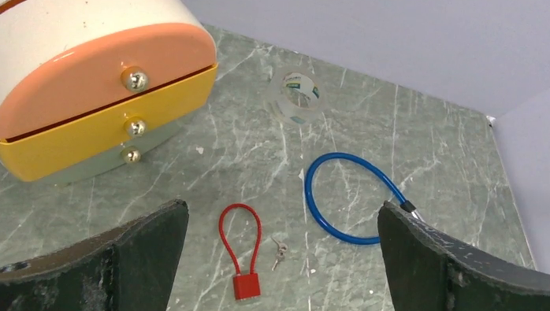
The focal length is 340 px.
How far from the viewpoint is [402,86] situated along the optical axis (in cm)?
83.2

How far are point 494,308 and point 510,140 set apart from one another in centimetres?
106.0

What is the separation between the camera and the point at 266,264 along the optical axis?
505 mm

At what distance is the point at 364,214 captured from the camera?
2.023 feet

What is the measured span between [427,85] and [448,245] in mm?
840

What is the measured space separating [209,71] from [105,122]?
126mm

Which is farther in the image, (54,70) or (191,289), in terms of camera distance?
(191,289)

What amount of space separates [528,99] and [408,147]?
43.8cm

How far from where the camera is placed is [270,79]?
672 millimetres

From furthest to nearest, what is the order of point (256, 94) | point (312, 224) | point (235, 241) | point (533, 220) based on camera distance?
point (533, 220) → point (256, 94) → point (312, 224) → point (235, 241)

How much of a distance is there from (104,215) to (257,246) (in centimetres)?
20.9

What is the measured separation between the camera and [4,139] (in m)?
0.287

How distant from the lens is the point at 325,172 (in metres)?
0.623

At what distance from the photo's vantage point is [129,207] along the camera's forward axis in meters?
0.469

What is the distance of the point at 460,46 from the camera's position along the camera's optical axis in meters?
0.726

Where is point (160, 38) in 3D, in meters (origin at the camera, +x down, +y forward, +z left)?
(-0.102, 0.306, 0.099)

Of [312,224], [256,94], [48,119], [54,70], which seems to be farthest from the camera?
[256,94]

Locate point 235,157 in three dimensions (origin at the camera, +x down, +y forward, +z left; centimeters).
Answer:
(0.4, 56.4, 6.3)

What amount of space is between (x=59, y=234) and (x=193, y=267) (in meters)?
0.167

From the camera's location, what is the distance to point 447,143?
80.8 cm

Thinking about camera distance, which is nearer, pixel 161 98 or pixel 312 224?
pixel 161 98

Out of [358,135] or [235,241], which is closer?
[235,241]

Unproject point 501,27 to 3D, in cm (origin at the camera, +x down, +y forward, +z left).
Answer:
(-26.4, 67.8, -46.8)
